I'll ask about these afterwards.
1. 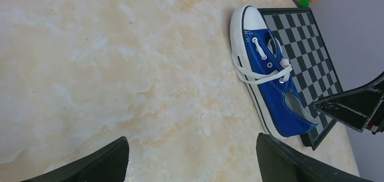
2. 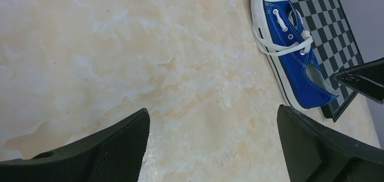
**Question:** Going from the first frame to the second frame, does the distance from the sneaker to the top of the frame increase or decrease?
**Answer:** Decrease.

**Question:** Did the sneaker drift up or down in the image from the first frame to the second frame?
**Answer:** Up.

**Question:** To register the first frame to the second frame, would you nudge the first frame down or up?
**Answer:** Up.

